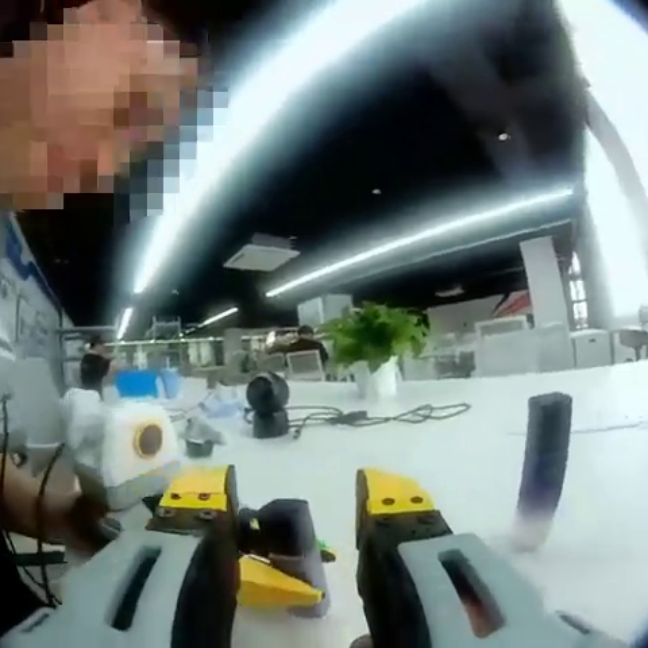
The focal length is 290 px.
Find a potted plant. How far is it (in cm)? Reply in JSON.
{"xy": [375, 334], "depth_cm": 86.9}
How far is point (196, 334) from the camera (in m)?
5.621
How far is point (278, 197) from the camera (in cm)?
309.7
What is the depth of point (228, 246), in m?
4.135
